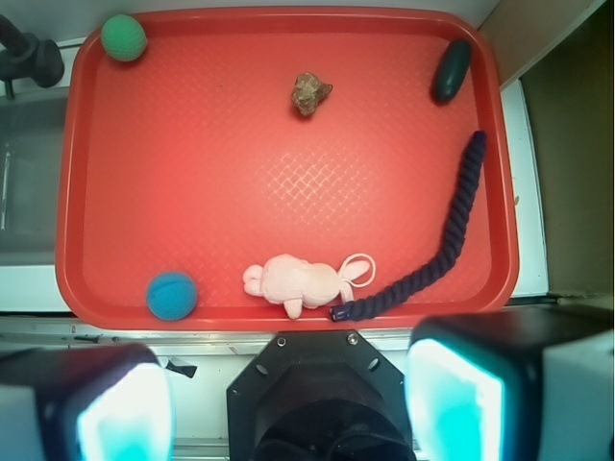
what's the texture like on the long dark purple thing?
twisted, ridged strands

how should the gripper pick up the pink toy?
grab it gently around the middle of its body rather than by the thin loop at the end.

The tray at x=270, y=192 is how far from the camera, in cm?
28.6 centimeters

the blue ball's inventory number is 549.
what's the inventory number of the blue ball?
549

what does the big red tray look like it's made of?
hard plastic

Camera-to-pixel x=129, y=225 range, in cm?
27.9 centimeters

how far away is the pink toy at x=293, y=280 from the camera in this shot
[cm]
25.3 centimeters

